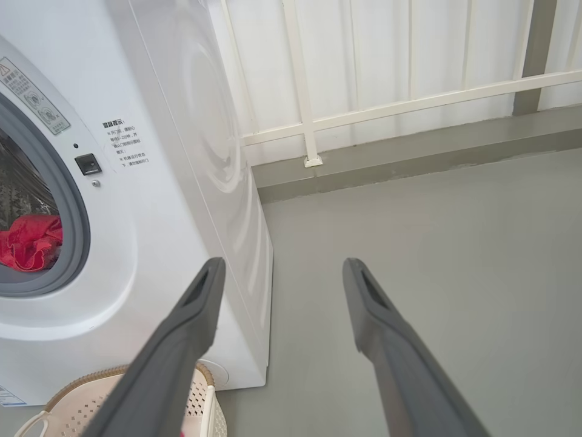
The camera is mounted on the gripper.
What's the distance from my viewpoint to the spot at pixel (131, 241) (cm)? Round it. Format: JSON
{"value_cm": 35}
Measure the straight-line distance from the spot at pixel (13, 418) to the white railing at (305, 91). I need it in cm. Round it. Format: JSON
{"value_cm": 127}
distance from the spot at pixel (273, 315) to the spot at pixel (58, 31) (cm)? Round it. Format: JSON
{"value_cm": 61}
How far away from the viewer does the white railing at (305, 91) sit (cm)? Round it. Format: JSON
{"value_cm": 116}
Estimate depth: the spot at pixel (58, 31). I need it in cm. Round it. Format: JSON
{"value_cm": 24}
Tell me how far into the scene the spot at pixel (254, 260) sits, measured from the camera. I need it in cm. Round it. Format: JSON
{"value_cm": 61}
